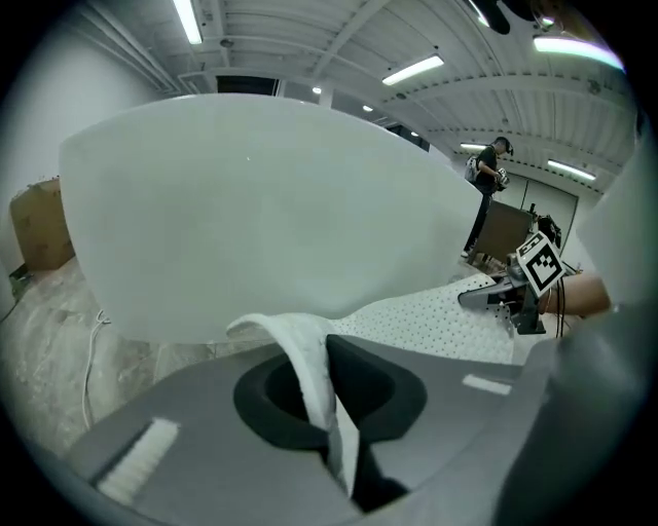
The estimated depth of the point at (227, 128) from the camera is 0.2 m.
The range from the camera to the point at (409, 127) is 3.4 m.
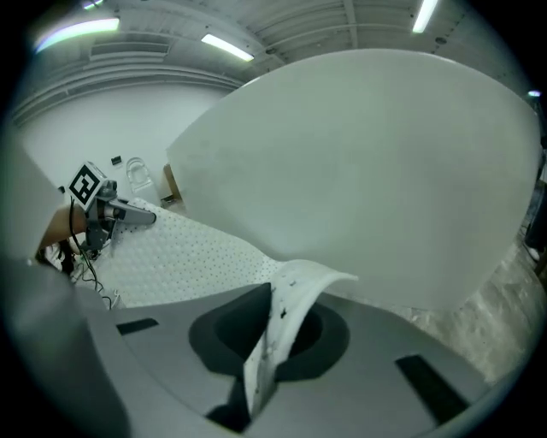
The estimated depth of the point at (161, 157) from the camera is 1.9 m.
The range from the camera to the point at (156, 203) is 1.5 m.
